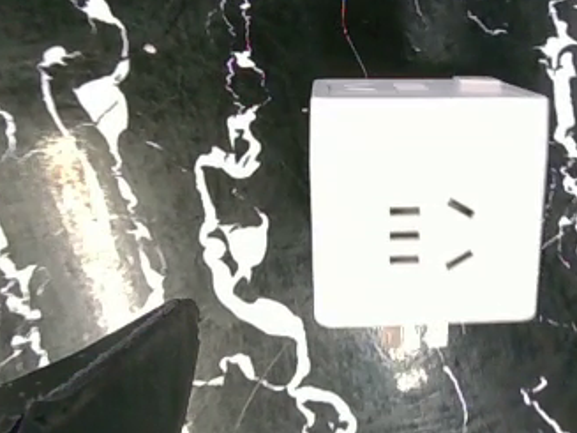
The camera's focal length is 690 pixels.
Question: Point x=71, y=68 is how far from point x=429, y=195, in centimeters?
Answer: 12.1 cm

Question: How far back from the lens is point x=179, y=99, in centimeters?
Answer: 22.4 cm

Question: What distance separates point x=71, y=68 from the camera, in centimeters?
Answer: 22.4 cm

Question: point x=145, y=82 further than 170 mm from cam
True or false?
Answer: true

